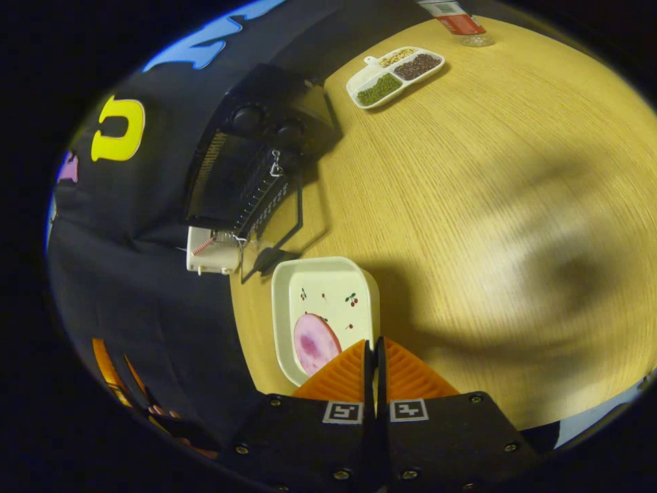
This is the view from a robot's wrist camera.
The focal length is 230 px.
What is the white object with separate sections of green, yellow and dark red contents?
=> It is a divided dish holding what look like beans or grains.
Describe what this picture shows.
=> A gripper with orange fingers is over a light wooden table that holds a pale tub with a pink oval item in it, a black appliance-like object and a divided white dish of beans or grains.
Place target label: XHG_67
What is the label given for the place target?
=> XHG_67
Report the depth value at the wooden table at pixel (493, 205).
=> Looks like 127 millimeters.
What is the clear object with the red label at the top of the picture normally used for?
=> It looks like a bottle, which is normally used for holding a drink.
